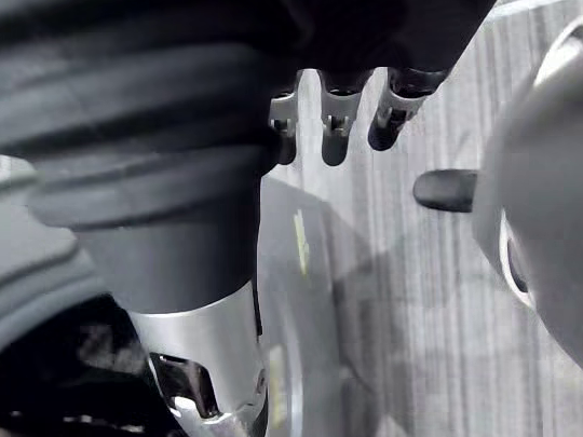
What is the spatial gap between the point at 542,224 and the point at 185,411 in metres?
0.12

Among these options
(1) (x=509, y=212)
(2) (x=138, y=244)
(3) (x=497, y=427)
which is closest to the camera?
(2) (x=138, y=244)

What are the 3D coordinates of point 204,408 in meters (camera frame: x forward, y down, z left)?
(0.070, 0.043, 0.019)

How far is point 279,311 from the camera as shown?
1.265ft

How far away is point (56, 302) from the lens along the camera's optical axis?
17.3cm

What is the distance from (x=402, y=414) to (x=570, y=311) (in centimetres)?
51.3

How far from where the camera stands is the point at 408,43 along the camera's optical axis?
83mm

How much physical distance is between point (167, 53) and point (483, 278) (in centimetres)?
58.0

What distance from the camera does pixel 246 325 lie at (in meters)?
0.07

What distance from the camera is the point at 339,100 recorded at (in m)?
0.15

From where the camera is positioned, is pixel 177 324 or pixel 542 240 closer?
pixel 177 324

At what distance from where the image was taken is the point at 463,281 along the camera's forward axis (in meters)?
0.53

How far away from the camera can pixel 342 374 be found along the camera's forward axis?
1.976ft

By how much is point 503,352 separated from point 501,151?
490mm

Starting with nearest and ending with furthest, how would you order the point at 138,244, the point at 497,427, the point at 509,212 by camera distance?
the point at 138,244
the point at 509,212
the point at 497,427

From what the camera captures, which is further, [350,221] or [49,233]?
[350,221]

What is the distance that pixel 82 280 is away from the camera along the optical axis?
0.19m

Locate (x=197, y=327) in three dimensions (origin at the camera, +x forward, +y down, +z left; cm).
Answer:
(6.4, 2.2, 1.9)

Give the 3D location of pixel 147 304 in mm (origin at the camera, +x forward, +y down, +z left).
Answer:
(63, 17, 28)

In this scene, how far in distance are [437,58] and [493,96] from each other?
526mm

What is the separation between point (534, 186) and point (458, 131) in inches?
19.01

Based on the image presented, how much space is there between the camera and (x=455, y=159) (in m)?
0.54

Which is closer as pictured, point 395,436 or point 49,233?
point 49,233
